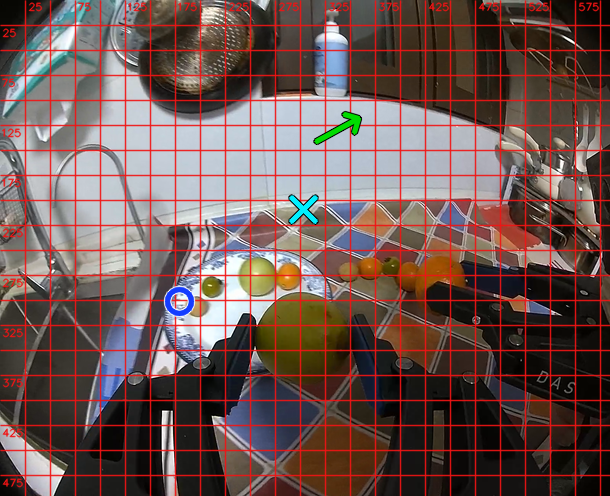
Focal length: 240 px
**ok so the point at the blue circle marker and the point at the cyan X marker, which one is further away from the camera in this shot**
The point at the cyan X marker.

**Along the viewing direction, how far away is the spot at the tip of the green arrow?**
Approximately 0.370 metres.

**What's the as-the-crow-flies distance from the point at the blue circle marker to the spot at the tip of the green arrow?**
Approximately 0.429 metres.

